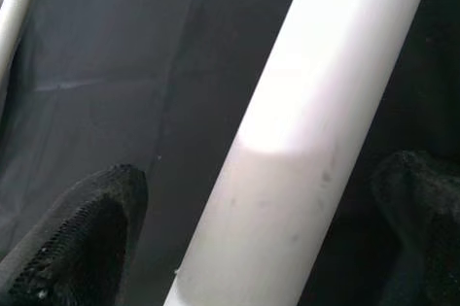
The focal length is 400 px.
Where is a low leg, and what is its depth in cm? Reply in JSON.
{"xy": [316, 120], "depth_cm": 8.7}
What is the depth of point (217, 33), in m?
0.183
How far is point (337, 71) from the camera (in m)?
0.090
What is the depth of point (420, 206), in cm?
8.5
